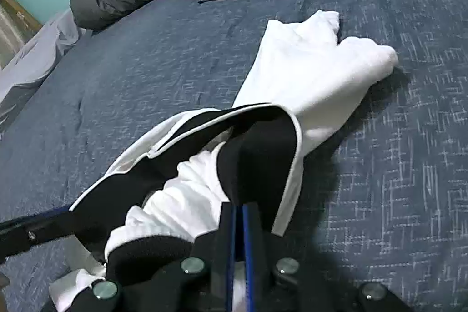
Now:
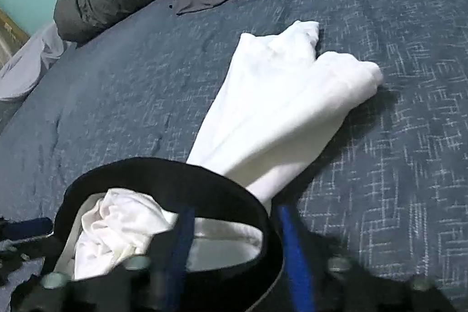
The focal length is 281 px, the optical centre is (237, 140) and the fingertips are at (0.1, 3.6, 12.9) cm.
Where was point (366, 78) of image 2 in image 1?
[384, 58]
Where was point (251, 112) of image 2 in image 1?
[282, 88]
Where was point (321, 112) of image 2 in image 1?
[345, 86]
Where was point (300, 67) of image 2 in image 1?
[325, 50]
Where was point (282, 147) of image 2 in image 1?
[311, 117]
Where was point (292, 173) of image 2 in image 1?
[321, 139]
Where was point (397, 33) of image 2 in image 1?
[410, 24]
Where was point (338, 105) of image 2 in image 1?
[360, 81]
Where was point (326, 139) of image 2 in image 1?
[349, 111]
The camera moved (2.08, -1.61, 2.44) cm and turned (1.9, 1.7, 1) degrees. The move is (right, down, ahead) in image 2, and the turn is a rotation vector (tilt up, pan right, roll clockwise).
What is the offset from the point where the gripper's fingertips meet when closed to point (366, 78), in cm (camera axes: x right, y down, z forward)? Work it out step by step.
In image 1: (384, 58)
Lens distortion: too large to triangulate
Depth ≈ 16.4 cm
Right of the camera ≈ 8.3 cm
Down from the camera ≈ -4.0 cm
From the fingertips = (right, down, depth) - fingertips = (8.3, -4.0, 16.4) - (0.1, 3.6, 12.9) = (8.2, -7.6, 3.5) cm
Is that point where the fingertips would close? no
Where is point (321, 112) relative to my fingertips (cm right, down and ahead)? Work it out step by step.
In image 1: (345, 86)
Lens distortion: too large to triangulate
Depth ≈ 16.3 cm
Right of the camera = (x - centre x) * depth / focal length = (321 - 237) * 16.3 / 281 = 4.9 cm
Down from the camera = (y - centre y) * depth / focal length = (112 - 140) * 16.3 / 281 = -1.6 cm
From the fingertips = (right, down, depth) - fingertips = (4.9, -1.6, 16.3) - (0.1, 3.6, 12.9) = (4.8, -5.2, 3.4) cm
Is that point where the fingertips would close? no
